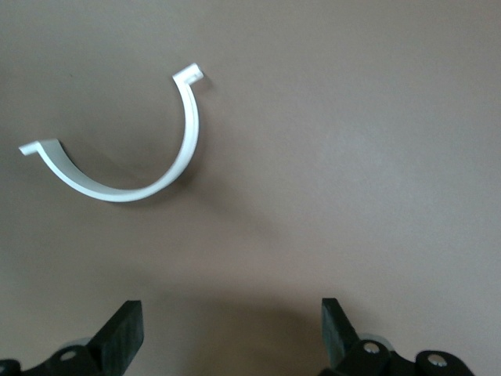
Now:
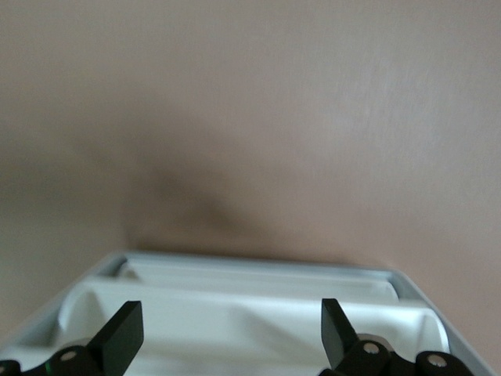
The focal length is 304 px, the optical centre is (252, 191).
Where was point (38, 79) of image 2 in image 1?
[117, 297]
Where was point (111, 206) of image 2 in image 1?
out of view
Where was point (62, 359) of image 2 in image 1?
on the gripper
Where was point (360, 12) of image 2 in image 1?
[372, 286]
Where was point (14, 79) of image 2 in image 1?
[96, 294]
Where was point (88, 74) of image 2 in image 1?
[158, 299]
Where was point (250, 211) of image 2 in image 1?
out of view
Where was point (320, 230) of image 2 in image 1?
out of view
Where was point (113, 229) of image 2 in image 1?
out of view
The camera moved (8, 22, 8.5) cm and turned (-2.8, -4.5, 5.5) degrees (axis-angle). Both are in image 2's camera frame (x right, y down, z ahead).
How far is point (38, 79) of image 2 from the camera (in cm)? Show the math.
Same point in image 1: (117, 297)
Lens distortion: small
With the camera's turn undone = (117, 297) rotated by (2.8, 4.5, -5.5) degrees = (156, 288)
Disparity in y = 288 − 79 = 209 px
Pixels from centre = 288 − 191 = 97 px
Depth = (focal length × move down − pixels from centre × move ahead) ÷ disparity = (304 × 22 − 97 × 8.5) ÷ 209 = (6688 − 824.5) ÷ 209 = 5863.5 ÷ 209 = 28.1 cm
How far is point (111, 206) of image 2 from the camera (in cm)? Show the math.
Same point in image 1: out of view, so can't triangulate
Depth by eye ≈ 30.0 cm
